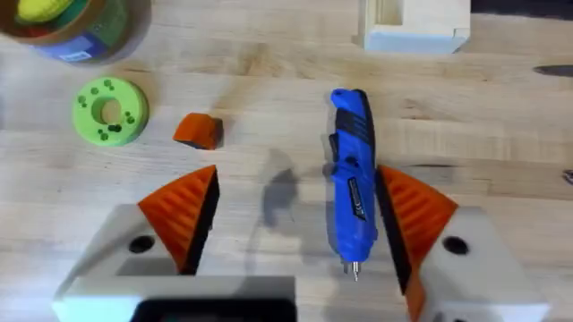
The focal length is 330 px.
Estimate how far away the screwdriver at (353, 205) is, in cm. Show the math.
Physical span ~ 23.0 cm
Opposite edges: (350, 89), (356, 280)
Span in pixels = sqrt((356 - 350)**2 + (280 - 89)**2) = 191 px
Distance = focal length * physical span / span in pixels = 330 * 23.0 / 191 = 39.7 cm
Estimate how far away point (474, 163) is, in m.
0.413
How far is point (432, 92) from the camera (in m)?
0.423
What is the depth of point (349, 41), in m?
0.432
